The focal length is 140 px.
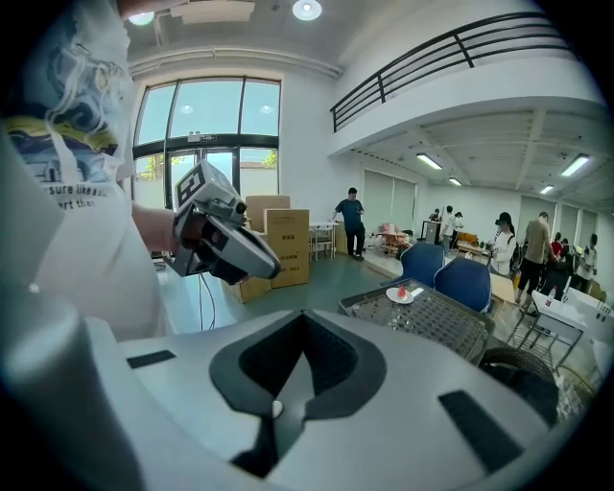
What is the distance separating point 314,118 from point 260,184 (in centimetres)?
210.1

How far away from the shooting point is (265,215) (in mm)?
1723

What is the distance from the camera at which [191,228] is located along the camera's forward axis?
159 mm

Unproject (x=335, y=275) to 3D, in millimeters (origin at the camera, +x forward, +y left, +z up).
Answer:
(2366, -482, -560)

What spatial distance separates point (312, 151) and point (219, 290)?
11.133 ft

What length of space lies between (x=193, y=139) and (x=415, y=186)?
731.4 cm

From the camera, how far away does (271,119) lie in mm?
2774

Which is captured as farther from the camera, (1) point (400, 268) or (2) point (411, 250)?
(1) point (400, 268)

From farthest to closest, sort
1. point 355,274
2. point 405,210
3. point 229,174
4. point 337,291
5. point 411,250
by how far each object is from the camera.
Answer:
point 405,210 > point 229,174 > point 355,274 > point 337,291 > point 411,250

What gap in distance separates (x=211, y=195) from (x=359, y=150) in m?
4.238

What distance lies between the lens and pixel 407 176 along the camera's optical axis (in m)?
4.482

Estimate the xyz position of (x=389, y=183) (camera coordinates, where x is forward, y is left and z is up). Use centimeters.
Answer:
(436.4, -285.2, 200.8)

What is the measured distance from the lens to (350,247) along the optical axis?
3.459m

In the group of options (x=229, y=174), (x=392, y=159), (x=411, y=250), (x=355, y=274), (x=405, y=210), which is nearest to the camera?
(x=411, y=250)

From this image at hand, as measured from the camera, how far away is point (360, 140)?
7.308 ft

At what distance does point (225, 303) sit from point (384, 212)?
5024mm

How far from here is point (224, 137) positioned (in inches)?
98.45

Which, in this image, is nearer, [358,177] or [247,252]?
[247,252]

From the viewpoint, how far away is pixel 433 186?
4802mm

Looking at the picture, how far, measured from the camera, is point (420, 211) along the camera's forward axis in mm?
5209

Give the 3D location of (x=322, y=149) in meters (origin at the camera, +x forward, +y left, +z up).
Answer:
(3.167, -0.398, 2.272)

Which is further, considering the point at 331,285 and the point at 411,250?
the point at 331,285

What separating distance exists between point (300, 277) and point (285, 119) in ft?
11.194
